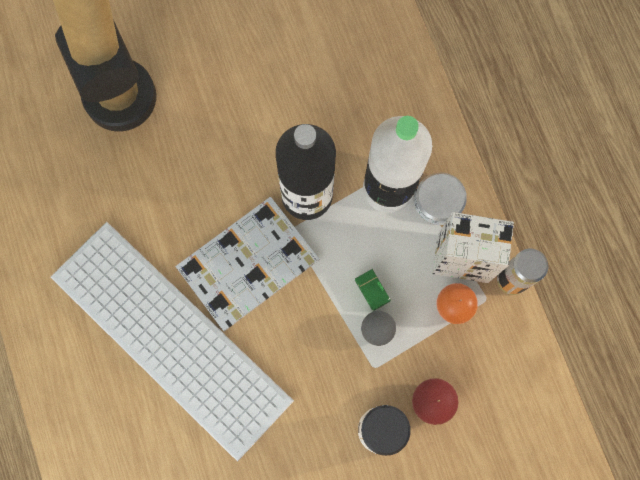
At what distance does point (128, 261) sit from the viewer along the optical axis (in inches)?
56.44

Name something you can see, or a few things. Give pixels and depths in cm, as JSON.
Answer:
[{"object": "bottle", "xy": [396, 163], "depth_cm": 123.0}]

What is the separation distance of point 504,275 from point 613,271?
2.982ft

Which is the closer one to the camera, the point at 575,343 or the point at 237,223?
the point at 237,223

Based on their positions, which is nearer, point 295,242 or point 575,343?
point 295,242

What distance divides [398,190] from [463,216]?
0.353ft

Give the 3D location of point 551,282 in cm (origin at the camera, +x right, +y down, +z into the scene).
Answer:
(58.2, 10.7, 217.2)

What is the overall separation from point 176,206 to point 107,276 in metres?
0.165

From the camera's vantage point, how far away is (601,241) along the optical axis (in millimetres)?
2196

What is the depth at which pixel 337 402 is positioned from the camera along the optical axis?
4.604 ft

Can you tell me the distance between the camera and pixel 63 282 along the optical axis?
1.428 m

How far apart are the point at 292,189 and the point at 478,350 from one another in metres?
0.417

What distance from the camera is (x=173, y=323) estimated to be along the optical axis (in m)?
1.412

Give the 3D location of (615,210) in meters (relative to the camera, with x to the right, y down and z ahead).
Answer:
(0.757, -0.076, 2.213)

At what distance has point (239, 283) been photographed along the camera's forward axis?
1.433 m

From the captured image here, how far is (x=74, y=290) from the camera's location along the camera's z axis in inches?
56.13

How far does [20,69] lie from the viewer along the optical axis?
4.997 feet

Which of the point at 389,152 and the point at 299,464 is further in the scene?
the point at 299,464
